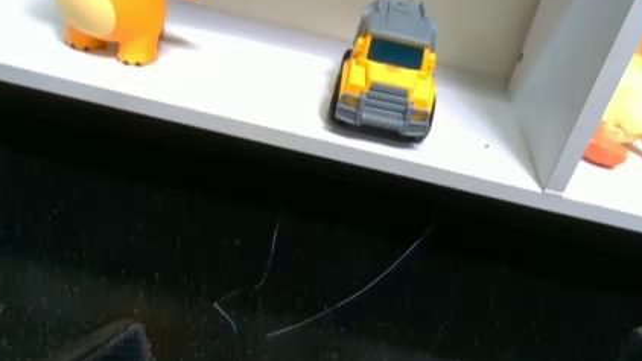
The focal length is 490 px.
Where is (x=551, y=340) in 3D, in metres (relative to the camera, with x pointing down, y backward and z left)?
(0.106, -0.311, -0.153)

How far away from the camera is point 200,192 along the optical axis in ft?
1.285

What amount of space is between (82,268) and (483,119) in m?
0.293

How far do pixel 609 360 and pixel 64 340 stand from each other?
327 millimetres

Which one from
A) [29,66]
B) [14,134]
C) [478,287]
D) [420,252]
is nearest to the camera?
[29,66]

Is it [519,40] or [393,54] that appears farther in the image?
[519,40]

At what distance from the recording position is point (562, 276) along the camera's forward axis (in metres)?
0.370

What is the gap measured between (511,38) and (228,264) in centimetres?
31.3

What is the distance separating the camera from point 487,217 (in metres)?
0.425

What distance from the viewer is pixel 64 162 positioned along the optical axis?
398 mm

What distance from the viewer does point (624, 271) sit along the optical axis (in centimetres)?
38.7

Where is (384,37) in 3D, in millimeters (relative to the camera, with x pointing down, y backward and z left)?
(-84, -294, -38)

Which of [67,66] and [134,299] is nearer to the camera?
[134,299]

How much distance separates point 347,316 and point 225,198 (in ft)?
0.471

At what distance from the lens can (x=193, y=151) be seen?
442 mm

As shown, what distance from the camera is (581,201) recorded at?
29.4cm

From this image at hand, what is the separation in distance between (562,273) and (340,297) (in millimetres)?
186

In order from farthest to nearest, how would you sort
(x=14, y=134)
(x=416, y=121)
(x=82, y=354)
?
1. (x=14, y=134)
2. (x=416, y=121)
3. (x=82, y=354)

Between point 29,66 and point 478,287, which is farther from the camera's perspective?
point 478,287

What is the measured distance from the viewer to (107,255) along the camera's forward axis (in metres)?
0.320

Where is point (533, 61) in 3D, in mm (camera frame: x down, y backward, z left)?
(-93, -382, -168)

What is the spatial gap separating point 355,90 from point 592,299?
0.241 metres

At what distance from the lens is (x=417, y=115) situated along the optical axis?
290mm
